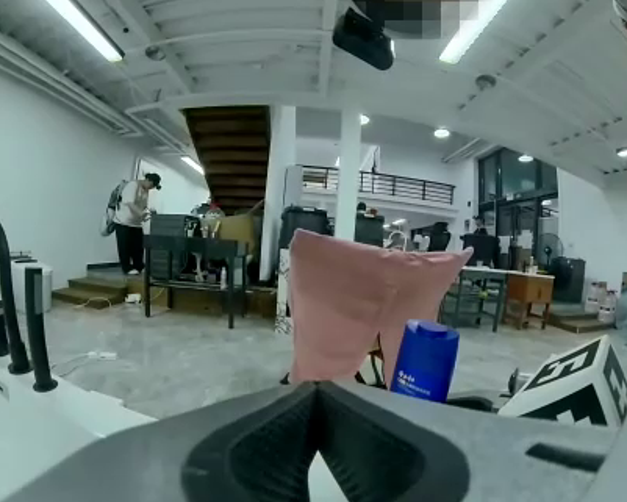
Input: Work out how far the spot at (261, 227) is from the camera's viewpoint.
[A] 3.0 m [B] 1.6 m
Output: A
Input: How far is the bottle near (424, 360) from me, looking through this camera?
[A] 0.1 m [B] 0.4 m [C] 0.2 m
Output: C
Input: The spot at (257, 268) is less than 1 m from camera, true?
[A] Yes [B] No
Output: B
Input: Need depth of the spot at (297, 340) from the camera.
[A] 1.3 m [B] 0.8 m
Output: B
